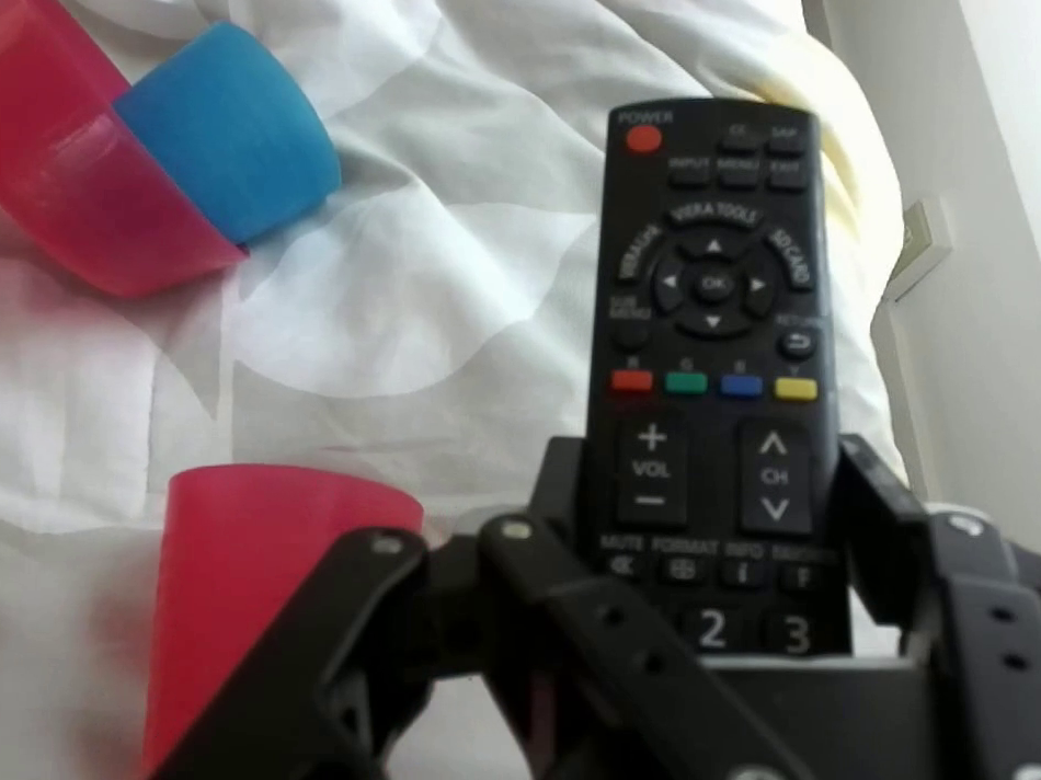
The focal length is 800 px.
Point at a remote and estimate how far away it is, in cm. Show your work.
Position in the image: (712, 376)
Edge pixels: (590, 386), (834, 372)
Span in the image = sqrt((834 - 590)**2 + (386 - 372)**2) = 244 px
Physical span ~ 4.6 cm
Distance from the camera = focal length * physical span / span in the image = 800 * 4.6 / 244 = 15.1 cm
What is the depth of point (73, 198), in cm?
26.9
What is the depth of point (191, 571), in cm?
21.9
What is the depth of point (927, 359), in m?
1.014
